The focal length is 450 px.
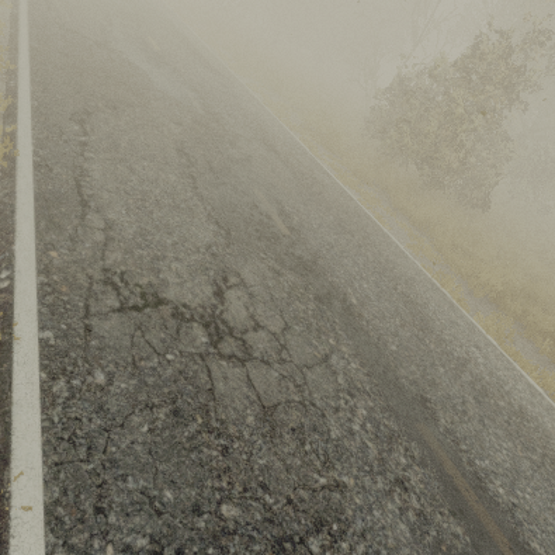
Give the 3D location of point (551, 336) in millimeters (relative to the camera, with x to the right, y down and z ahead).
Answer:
(5837, 1274, 9749)

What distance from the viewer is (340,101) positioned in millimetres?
24494

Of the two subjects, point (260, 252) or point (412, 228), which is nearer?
point (260, 252)

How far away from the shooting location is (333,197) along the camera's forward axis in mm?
10156

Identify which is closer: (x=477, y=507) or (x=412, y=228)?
(x=477, y=507)

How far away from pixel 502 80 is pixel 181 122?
29.2 ft

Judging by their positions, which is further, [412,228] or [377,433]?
[412,228]

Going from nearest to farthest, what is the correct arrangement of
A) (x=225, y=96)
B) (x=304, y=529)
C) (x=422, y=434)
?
(x=304, y=529), (x=422, y=434), (x=225, y=96)

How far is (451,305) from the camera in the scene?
27.2ft

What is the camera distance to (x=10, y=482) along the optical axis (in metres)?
2.55

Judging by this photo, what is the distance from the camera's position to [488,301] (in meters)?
10.1

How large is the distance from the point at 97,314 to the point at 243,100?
459 inches

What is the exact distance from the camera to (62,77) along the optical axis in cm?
822

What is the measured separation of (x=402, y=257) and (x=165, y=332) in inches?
246

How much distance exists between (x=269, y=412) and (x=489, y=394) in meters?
3.66

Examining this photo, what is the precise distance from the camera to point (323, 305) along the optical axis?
227 inches

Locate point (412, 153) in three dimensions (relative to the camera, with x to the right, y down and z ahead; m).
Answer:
(4.29, -3.93, 14.64)

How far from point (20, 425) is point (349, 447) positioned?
260 cm

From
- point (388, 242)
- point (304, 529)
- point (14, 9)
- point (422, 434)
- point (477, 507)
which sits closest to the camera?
point (304, 529)

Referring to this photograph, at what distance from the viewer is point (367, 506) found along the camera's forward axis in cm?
350

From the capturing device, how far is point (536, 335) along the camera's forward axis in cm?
980

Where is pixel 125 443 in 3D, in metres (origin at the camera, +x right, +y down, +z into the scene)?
(-1.05, 1.15, 3.04)
